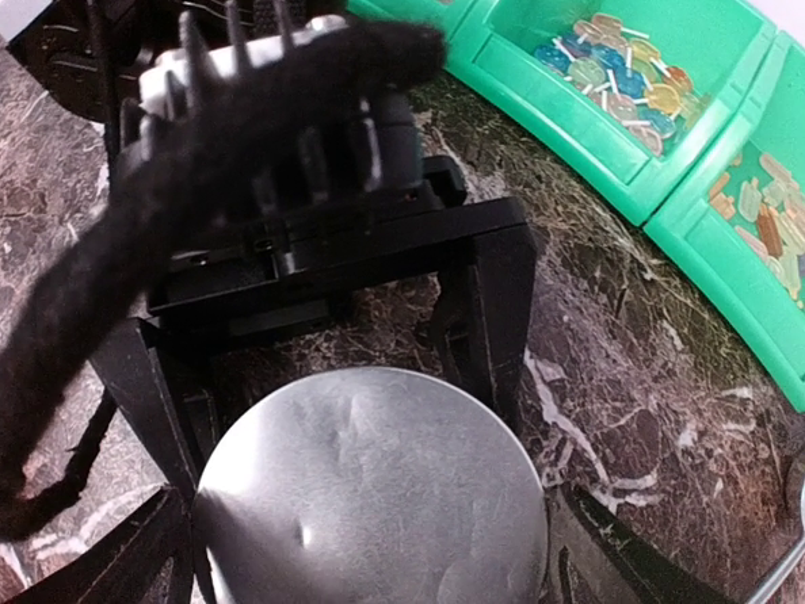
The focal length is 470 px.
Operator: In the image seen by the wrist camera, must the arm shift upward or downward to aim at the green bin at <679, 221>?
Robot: up
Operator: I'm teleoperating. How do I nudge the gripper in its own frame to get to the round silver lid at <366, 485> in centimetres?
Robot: left 0.0, up 0.8 and forward 0.3
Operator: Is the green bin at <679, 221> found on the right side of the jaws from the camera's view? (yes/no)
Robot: yes
